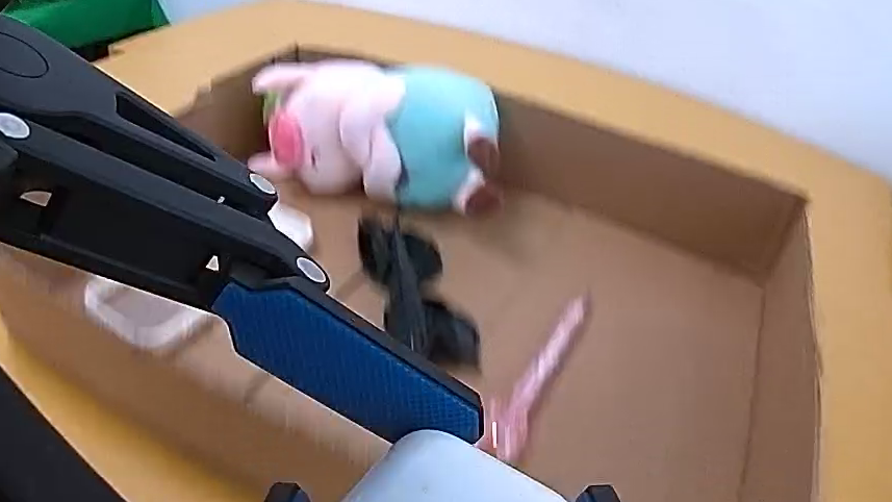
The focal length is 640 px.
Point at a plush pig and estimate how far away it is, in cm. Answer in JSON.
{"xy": [403, 134], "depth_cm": 41.9}
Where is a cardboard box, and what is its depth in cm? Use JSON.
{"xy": [681, 398], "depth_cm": 35.3}
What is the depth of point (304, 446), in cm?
21.3
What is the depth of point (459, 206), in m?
0.435
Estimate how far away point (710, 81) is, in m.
0.816
